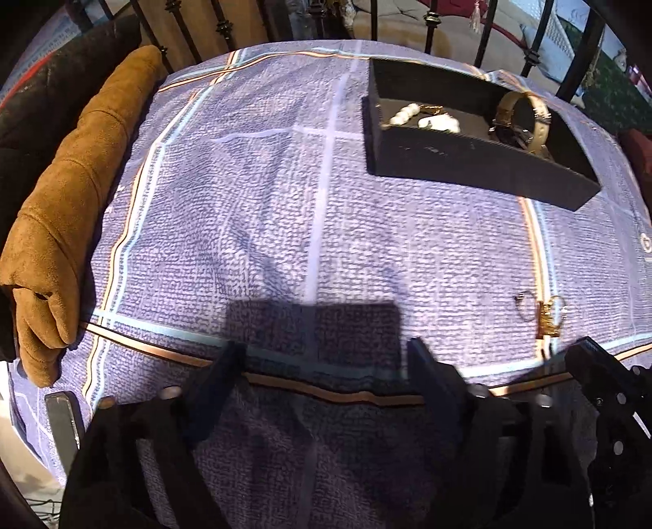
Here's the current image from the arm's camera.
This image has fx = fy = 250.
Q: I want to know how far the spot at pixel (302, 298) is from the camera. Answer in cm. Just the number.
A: 12.4
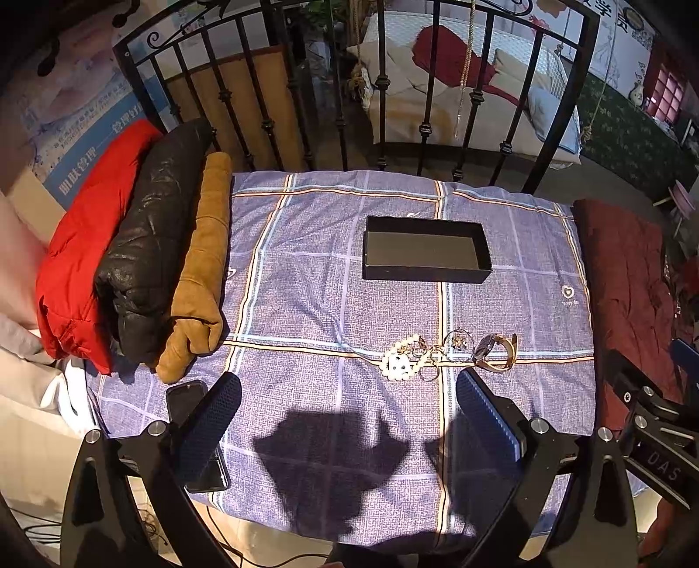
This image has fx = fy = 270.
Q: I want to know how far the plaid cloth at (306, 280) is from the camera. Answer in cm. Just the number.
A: 41.6
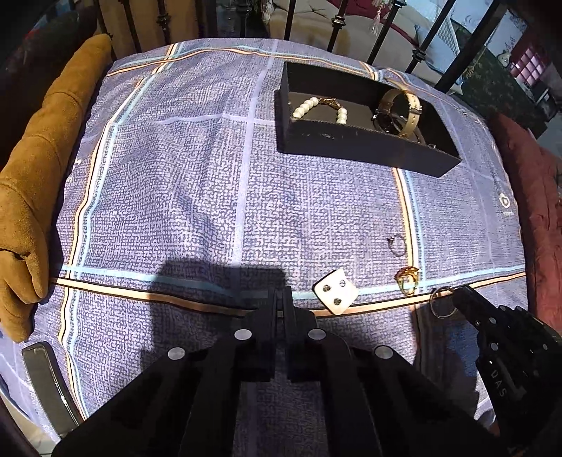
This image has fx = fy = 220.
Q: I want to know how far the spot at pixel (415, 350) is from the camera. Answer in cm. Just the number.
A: 13.8
